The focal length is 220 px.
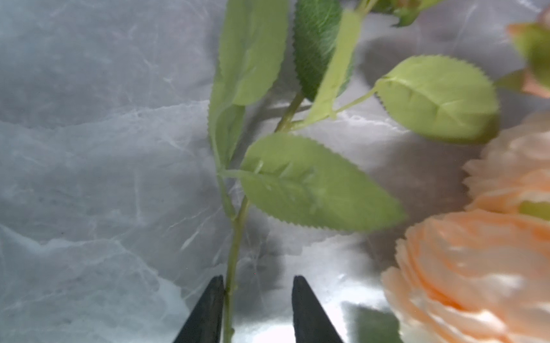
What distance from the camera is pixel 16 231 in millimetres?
96

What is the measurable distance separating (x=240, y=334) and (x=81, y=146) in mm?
118

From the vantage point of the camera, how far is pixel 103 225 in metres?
0.101

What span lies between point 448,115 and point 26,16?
0.207 meters

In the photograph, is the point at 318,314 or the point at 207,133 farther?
the point at 207,133

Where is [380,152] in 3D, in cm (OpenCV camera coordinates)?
(5.5, -0.9, 11.8)

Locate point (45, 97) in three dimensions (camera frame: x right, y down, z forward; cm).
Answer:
(-11.5, -3.5, 9.9)

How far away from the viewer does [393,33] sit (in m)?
0.120

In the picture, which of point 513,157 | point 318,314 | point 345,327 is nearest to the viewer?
point 318,314

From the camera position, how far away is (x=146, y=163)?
10.4 centimetres

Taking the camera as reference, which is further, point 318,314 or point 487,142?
point 487,142

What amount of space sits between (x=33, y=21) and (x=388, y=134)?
0.191 meters

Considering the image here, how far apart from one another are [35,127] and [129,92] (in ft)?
0.158

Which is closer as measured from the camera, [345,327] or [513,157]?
[513,157]

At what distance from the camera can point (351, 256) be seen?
0.115 meters

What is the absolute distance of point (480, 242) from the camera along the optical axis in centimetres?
7.8

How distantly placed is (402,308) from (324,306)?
3.9 centimetres

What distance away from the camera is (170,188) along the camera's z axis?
10.5cm

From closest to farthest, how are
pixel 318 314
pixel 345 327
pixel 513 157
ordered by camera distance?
1. pixel 318 314
2. pixel 513 157
3. pixel 345 327

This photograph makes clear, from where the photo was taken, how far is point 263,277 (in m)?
0.109

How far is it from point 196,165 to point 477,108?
0.411 ft

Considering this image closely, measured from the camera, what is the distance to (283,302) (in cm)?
11.0

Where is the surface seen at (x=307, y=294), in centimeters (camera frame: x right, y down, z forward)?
(1.1, 4.2, 8.1)
